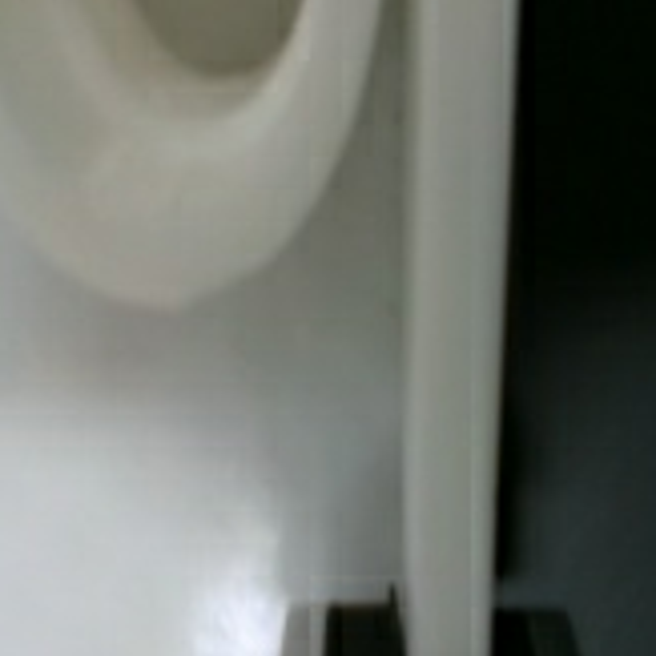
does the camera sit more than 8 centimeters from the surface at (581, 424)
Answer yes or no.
Yes.

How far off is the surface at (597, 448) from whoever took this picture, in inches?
Around 4.0 inches.

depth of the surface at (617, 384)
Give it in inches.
Around 3.9 inches.

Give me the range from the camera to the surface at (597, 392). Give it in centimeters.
Around 9.9 centimeters.

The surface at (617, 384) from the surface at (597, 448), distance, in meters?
Around 0.007 meters.

